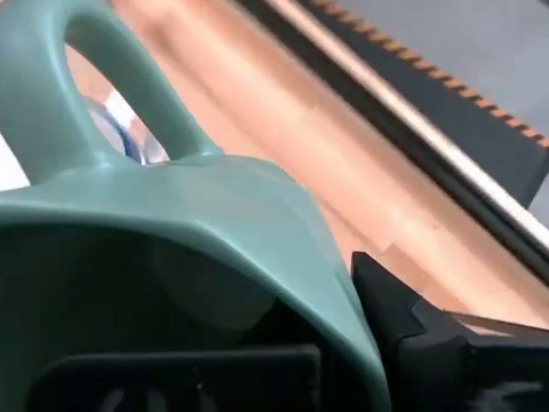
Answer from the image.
[request] Distance from camera to pixel (333,113): does it exceed 50 cm? Answer yes or no.
[reply] No
[request] 12 cm: is the handle located at (31,86) farther than that from the camera? Answer yes or no.
[reply] No
[request] From the camera's point of view, is pixel (241,139) or pixel (26,33) farther away?
[reply] Pixel (241,139)
[request] Please tell me whether pixel (389,318) or pixel (493,301) is farther from the camera.
[reply] Pixel (493,301)
[request] What's the distance to pixel (373,212) from the camera position, in cm?
[reply] 34.4 cm
[request] I want to know how far pixel (462,158) is from the camera. Report lengths in cm.
[reply] 34.7 cm
[request] Find the distance between the handle located at (31,86) and pixel (373,212). Report lengths in cm.
[reply] 30.4 cm
